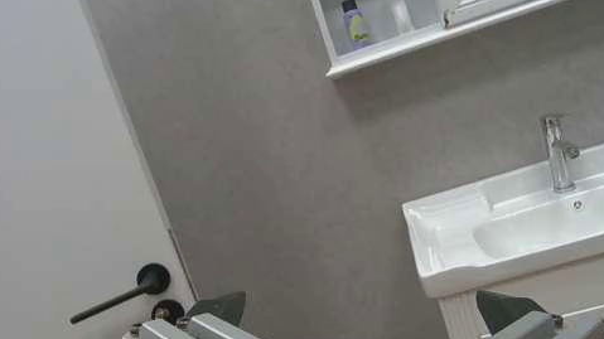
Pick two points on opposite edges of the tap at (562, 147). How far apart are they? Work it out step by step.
Real span ≈ 14.2 cm
Opposite edges: (556, 114), (570, 190)
Span in pixels = sqrt((570 - 556)^2 + (190 - 114)^2) = 77 px
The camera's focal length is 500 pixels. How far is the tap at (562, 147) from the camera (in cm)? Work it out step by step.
Distance = focal length * real span / span in pixels = 500 * 14.2 / 77 = 92.2 cm
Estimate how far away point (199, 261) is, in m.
0.985
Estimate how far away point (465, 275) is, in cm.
75.3
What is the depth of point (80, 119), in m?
0.573
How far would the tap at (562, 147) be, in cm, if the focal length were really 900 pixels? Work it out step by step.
Distance = focal length * real span / span in pixels = 900 * 14.2 / 77 = 166.0 cm
